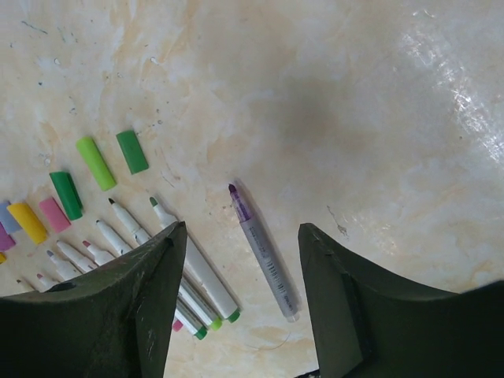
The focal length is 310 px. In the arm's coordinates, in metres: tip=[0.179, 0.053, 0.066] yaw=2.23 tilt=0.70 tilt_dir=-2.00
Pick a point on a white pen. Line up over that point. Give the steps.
White pen: at (140, 235)
Going straight down, the gripper lands at: (277, 200)
Gap right in the picture: about -0.106 m
Gap up in the picture: about -0.039 m
Picture right, in the arm's axes = (cos(yaw), sin(yaw)) = (cos(2.23), sin(2.23)) = (-0.612, 0.790)
Picture up, in the arm's axes = (-sin(yaw), cos(yaw)) = (-0.790, -0.612)
Move = gap right * picture right + gap up * picture up = -0.106 * (-0.612, 0.790) + (-0.039) * (-0.790, -0.612) = (0.096, -0.060) m
Goal = tip + move = (0.179, 0.053) + (0.096, -0.060) = (0.275, -0.007) m
Length of the move = sqrt(0.096^2 + (-0.060)^2) = 0.113 m
Lined up before moving (within 0.02 m)? 0.113 >= 0.02, so no
